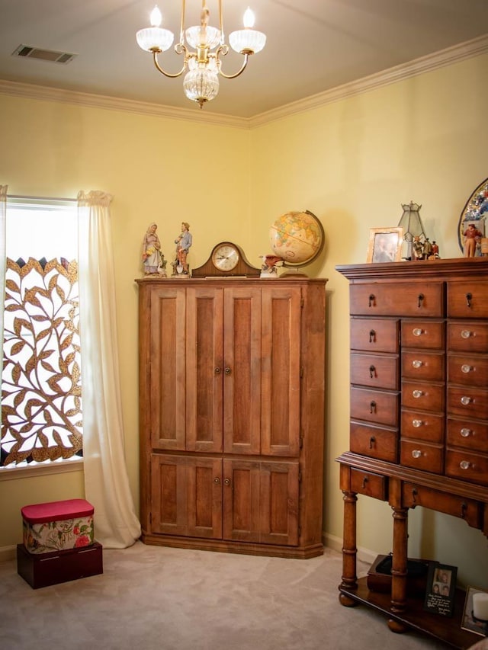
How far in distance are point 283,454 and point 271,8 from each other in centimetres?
241

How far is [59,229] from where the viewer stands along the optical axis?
421 cm

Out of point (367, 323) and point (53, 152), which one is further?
point (53, 152)

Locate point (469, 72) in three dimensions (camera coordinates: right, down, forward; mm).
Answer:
(1127, -1266, 3377)

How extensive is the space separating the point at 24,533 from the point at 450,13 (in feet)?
11.2

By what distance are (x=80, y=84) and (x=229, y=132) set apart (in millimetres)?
1131

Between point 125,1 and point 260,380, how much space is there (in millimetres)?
2158

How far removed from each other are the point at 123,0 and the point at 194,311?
1.82 m

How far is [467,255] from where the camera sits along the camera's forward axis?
3016mm

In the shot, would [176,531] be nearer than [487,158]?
No

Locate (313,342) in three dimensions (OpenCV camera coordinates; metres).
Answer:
(0.41, 0.10, 4.03)

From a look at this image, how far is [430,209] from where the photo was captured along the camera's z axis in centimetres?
358

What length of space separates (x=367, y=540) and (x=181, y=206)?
2452 millimetres

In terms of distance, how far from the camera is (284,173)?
179 inches

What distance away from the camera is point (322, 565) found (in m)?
3.90

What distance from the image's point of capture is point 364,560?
3.96 metres

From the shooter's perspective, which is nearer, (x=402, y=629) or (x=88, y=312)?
(x=402, y=629)

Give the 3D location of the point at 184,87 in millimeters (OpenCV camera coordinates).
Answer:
(-211, -848, 2406)

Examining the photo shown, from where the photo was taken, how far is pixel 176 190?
4.56m

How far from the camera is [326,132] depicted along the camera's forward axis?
4191 mm

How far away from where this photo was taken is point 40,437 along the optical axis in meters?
4.15
